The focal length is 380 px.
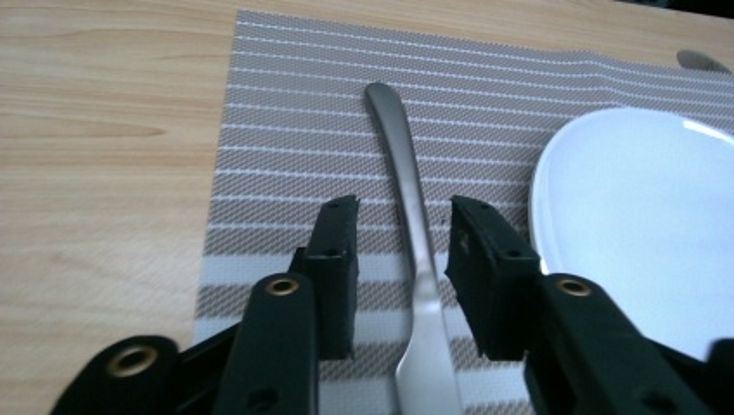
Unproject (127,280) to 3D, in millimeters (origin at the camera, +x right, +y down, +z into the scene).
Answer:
(-81, 25, 126)

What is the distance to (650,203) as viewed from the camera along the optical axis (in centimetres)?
19.1

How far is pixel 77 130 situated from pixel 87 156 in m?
0.015

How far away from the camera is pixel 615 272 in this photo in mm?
164

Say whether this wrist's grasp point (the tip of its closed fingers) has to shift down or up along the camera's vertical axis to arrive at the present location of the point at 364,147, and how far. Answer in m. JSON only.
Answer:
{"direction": "up", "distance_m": 0.036}

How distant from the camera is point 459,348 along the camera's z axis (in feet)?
0.448

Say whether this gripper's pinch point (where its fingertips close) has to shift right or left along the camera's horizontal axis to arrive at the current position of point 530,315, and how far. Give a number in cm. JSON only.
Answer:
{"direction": "right", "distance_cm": 2.2}

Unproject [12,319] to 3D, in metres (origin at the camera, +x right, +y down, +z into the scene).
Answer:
(-0.108, 0.034, 0.114)

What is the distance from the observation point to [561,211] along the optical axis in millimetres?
169

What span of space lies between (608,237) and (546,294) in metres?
0.133

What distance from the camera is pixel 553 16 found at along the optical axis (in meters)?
0.286

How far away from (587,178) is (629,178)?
29 millimetres

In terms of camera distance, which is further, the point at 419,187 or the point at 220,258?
the point at 419,187

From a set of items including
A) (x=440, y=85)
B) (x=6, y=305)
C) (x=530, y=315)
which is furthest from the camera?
(x=440, y=85)

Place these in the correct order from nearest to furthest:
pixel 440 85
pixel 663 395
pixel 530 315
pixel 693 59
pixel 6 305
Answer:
pixel 663 395 → pixel 530 315 → pixel 6 305 → pixel 440 85 → pixel 693 59

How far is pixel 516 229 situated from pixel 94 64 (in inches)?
8.17

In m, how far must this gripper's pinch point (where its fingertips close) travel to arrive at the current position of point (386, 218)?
0.046

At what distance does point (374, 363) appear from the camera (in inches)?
5.04

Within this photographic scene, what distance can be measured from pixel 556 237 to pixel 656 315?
53 millimetres

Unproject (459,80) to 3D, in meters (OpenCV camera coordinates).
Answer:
(0.054, -0.075, 0.220)

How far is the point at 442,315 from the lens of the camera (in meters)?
0.141

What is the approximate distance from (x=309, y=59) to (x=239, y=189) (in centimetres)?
9.1

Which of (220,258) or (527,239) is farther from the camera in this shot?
(527,239)

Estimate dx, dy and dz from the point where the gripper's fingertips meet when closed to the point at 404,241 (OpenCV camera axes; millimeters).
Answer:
(5, 6, 42)

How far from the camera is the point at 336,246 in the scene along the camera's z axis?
0.259 feet

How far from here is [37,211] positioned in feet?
0.432

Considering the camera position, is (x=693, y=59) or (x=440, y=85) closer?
(x=440, y=85)
